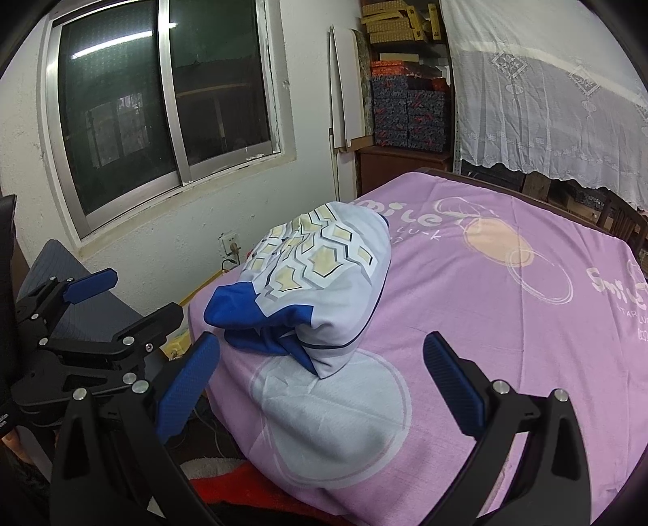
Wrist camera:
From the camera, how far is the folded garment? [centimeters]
Measured from the camera, the folded garment is 25.4 centimeters away.

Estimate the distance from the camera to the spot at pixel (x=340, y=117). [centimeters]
Relative to the camera, the spot at pixel (x=340, y=117) sits at a depth of 137.1 centimeters.

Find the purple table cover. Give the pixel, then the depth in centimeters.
(x=506, y=316), 26.4 centimeters

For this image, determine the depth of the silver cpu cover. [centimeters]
I don't see the silver cpu cover anywhere in the frame.

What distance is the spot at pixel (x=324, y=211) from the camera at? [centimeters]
From the lens, the spot at pixel (x=324, y=211) is about 35.4 centimeters away.

